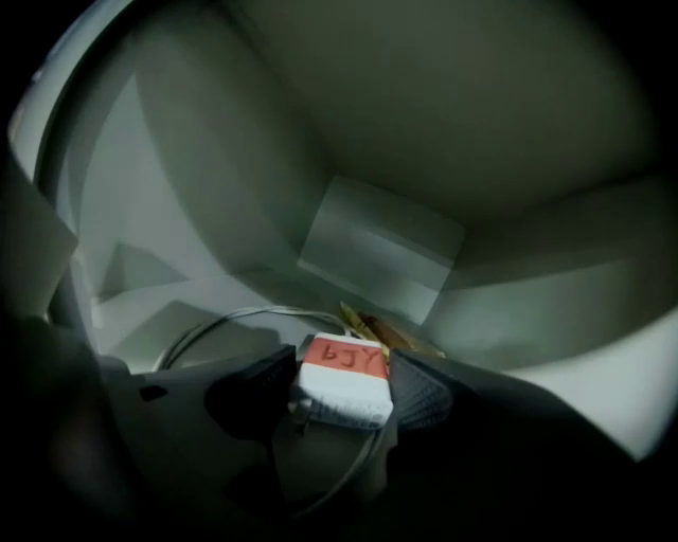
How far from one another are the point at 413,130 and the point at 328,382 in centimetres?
22.9

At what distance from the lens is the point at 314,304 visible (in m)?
0.226

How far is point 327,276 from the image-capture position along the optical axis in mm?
363

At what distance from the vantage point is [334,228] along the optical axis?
1.142 ft

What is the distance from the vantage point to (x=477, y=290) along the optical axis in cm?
19.2

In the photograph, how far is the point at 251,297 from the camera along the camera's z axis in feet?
0.569

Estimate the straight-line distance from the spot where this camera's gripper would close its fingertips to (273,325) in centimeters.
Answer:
7.1

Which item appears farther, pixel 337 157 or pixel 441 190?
pixel 337 157

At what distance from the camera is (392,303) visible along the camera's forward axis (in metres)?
0.335

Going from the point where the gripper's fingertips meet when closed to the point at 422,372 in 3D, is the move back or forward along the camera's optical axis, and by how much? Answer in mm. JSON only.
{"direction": "back", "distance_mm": 47}

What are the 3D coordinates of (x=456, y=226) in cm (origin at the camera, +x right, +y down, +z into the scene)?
(23.5, -9.1, 28.3)

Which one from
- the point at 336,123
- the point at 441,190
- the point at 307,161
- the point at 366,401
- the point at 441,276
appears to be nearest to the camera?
the point at 366,401

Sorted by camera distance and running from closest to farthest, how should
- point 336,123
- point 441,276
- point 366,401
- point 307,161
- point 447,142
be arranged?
point 366,401, point 447,142, point 336,123, point 307,161, point 441,276

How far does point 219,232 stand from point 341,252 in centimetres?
24.0

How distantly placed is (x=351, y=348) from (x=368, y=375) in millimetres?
22

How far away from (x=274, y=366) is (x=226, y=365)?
2.3 centimetres

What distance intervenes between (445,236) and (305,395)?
1.143 ft

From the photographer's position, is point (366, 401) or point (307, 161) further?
point (307, 161)

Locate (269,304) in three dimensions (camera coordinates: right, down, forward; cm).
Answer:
(-8.5, 4.1, 17.8)

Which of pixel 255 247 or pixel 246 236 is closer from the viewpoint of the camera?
pixel 246 236

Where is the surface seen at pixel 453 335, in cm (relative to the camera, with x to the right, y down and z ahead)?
(16.8, 9.8, 20.2)

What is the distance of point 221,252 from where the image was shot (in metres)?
0.170

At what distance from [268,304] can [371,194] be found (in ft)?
0.945

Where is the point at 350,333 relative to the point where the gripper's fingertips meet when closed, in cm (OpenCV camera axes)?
(1.7, 2.1, 7.0)

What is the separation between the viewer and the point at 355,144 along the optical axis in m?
0.202

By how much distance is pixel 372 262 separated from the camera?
337mm

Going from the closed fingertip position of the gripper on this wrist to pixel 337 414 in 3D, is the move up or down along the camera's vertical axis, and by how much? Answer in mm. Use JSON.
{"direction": "down", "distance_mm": 25}
